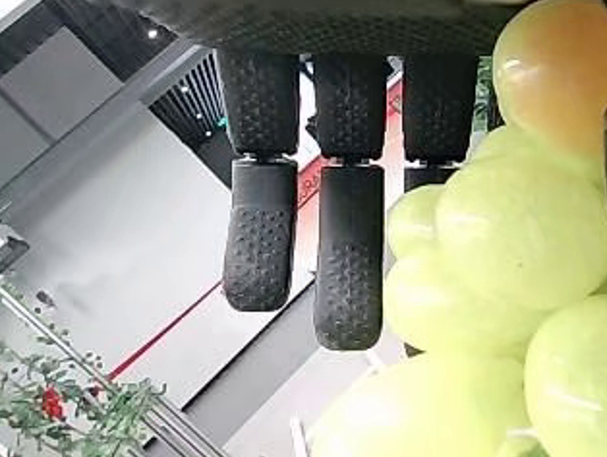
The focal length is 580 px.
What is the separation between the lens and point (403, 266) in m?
0.09

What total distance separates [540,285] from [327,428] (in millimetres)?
39

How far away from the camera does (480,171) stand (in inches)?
3.05

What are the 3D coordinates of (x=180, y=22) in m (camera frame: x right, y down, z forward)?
(-0.016, -0.027, 0.080)

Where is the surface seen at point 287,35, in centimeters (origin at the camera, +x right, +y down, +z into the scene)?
(-0.2, -3.1, 9.7)

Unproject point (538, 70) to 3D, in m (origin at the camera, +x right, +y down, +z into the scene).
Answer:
(0.032, -0.022, 0.077)

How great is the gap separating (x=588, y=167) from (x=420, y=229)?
0.108 ft

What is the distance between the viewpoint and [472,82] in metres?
0.11

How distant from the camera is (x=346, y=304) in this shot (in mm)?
129

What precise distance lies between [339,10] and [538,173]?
0.03 m

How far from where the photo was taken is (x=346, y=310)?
0.424 feet

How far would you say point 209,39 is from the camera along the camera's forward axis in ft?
0.31

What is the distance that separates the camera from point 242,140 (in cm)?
13.3

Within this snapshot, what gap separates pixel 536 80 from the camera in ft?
0.26

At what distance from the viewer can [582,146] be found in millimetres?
76

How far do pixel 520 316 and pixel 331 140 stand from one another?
6.8 centimetres

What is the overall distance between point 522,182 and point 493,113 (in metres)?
0.05
